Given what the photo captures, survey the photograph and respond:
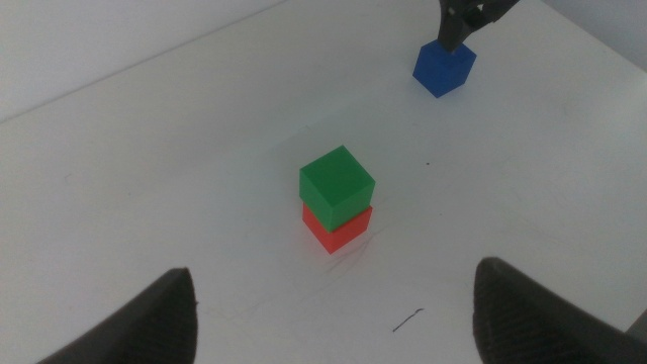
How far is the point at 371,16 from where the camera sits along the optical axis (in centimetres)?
74.7

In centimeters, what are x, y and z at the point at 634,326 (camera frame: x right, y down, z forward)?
(30.7, 14.2, 45.2)

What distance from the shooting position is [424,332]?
0.445 metres

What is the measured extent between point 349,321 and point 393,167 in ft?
0.671

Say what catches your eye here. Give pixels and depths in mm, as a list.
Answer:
- red cube (341, 231): 446 mm
- blue cube (444, 67): 584 mm
- green cube (337, 179): 408 mm
- small dark scratch (400, 325): 448 mm

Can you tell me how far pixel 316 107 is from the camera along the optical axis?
2.060 feet

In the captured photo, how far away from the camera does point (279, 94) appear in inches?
25.16

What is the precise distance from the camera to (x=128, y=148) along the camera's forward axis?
1.861ft

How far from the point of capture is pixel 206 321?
0.444 meters

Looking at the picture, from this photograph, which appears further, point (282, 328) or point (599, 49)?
point (599, 49)

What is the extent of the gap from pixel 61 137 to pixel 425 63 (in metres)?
0.475

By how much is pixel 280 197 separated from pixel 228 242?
3.13 inches

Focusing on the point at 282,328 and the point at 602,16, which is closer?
the point at 282,328

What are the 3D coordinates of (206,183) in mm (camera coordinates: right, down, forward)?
(-137, 2, 540)

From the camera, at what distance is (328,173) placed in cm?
41.0

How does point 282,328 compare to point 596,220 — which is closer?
point 282,328

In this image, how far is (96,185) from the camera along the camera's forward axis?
0.534 metres

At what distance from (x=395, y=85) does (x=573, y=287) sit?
1.123 feet
